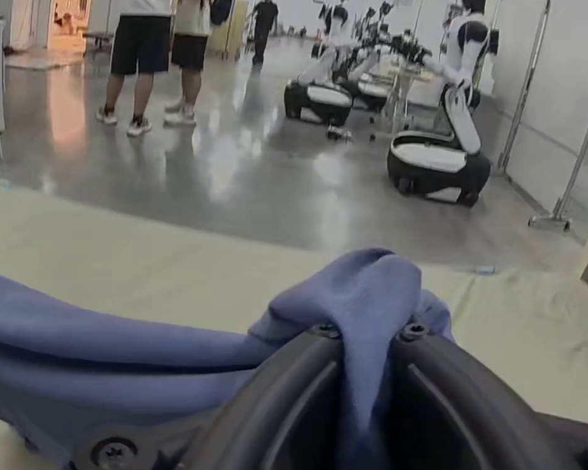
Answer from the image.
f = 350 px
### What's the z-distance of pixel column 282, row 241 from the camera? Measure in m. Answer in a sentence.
Its depth is about 1.73m.

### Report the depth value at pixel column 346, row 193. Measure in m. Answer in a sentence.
The depth is 2.27m.

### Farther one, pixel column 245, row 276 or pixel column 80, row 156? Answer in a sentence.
Pixel column 80, row 156 is the farther one.

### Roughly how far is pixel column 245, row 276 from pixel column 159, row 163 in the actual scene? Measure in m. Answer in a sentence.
I'd say 1.83m.

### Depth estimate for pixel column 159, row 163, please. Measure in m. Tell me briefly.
Close to 2.30m.

